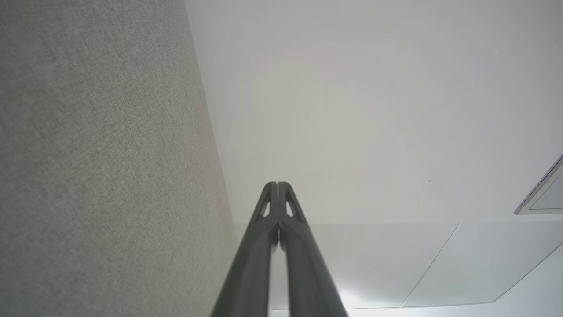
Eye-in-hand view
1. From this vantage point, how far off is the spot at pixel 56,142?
12.9 centimetres
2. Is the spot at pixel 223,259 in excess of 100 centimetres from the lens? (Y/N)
N
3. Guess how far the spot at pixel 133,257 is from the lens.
19.3 centimetres
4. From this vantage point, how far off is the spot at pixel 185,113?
29.9 centimetres
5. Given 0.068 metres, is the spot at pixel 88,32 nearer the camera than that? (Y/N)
N
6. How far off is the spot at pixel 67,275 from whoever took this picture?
13.5 centimetres
